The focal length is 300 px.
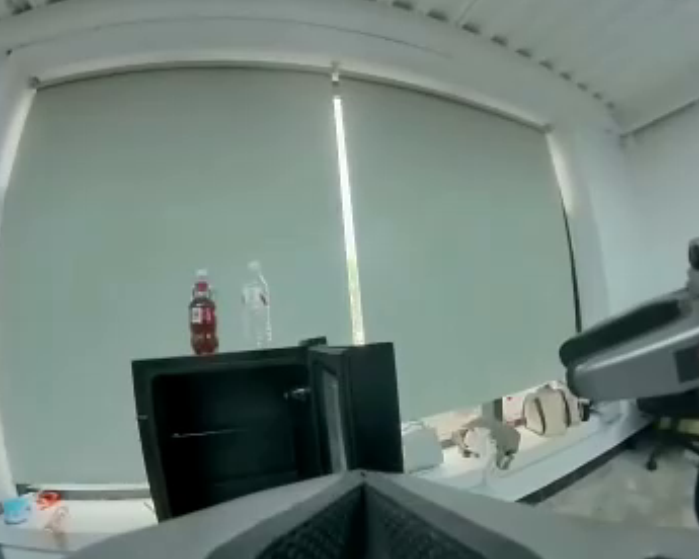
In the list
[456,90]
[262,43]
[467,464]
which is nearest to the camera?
[467,464]

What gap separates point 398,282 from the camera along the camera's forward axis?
1.534m

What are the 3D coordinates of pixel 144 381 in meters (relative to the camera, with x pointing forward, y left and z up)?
(0.501, 0.391, -0.184)

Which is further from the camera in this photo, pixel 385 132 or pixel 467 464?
pixel 385 132

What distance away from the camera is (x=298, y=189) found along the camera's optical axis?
1.486 metres

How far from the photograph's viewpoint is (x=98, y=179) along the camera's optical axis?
4.006ft

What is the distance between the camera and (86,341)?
3.538 feet

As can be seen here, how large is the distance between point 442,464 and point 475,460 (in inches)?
6.73

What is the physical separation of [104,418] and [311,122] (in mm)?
1740

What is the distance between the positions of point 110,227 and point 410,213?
146.7cm

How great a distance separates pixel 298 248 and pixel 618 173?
9.216 ft

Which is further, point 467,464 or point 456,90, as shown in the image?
point 456,90

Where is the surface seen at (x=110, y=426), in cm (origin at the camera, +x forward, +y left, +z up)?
(103.5, 104.4, -60.1)

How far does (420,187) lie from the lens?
169.1 cm

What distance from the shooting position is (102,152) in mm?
1247

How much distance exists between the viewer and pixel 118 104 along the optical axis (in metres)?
1.311

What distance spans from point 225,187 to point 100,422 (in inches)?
47.31

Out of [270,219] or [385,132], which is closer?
[270,219]

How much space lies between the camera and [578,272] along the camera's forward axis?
1.982 m

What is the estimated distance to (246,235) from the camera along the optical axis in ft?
4.490

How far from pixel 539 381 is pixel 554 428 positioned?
32.8 centimetres

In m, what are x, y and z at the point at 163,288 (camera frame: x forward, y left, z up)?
(1.221, 0.806, -0.022)

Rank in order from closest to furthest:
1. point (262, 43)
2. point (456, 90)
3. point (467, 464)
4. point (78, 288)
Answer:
point (78, 288), point (467, 464), point (262, 43), point (456, 90)
